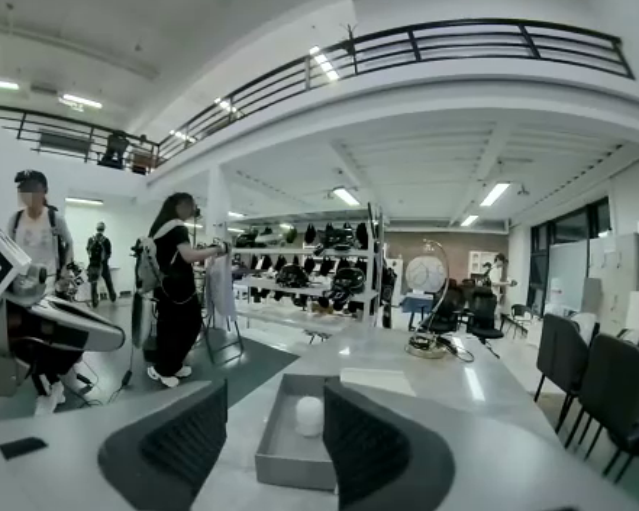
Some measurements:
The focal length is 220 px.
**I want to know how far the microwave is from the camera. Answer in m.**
This image doesn't seem to have a microwave in it.

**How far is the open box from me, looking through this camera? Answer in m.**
0.20 metres

